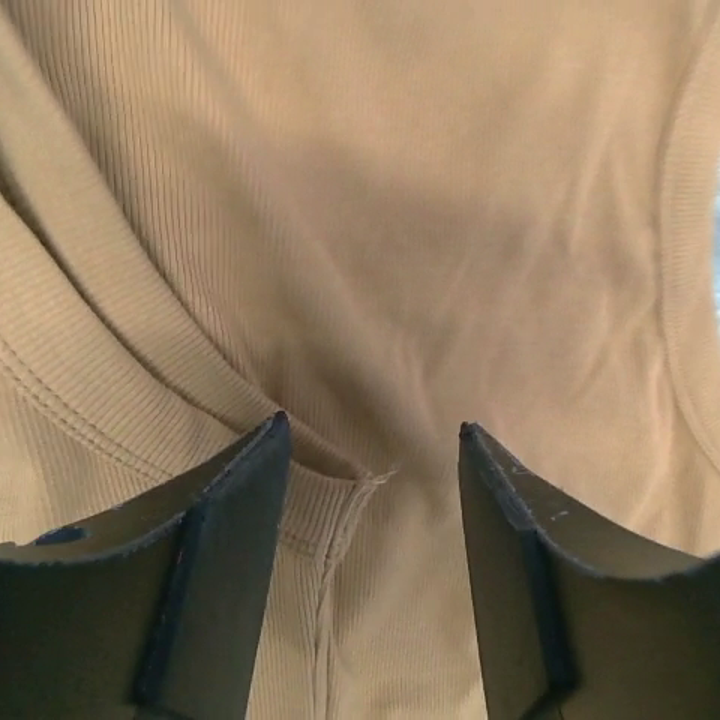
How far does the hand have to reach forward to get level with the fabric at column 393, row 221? 5.8 cm
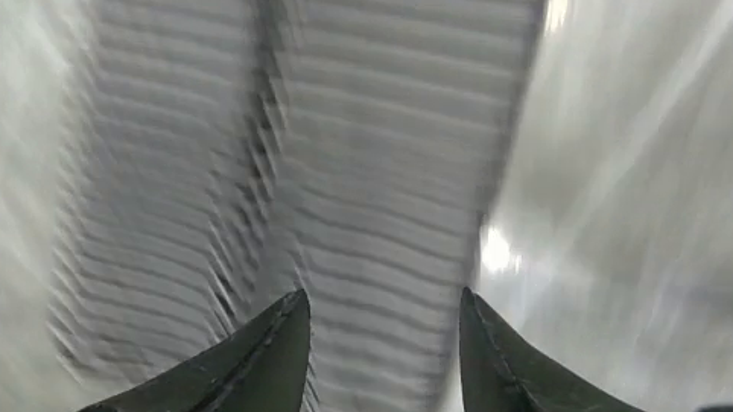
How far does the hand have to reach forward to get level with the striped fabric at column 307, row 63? 12.8 cm
